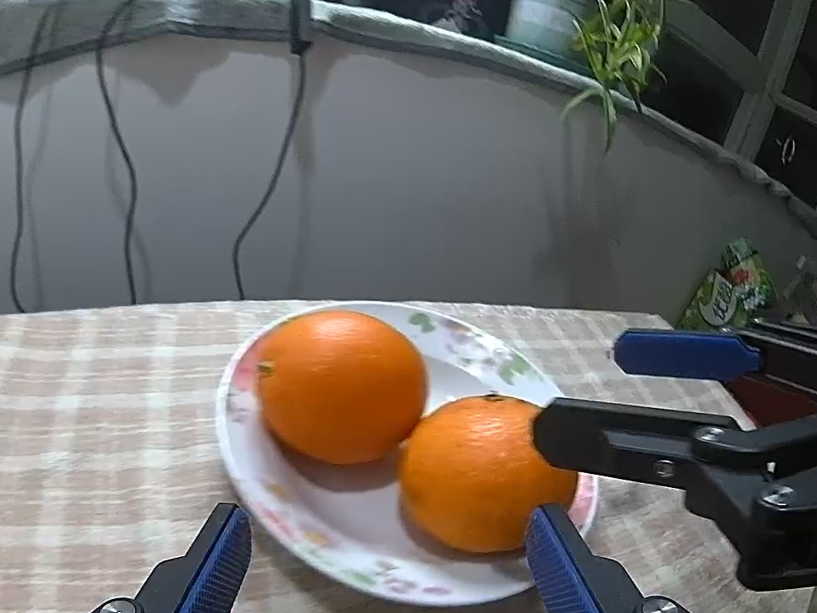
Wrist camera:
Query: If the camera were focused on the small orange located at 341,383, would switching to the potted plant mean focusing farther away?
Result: Yes.
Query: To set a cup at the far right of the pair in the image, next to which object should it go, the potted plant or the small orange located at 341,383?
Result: The potted plant.
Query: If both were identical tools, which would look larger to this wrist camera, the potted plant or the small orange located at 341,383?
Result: The small orange.
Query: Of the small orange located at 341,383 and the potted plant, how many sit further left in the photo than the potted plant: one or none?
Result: One.
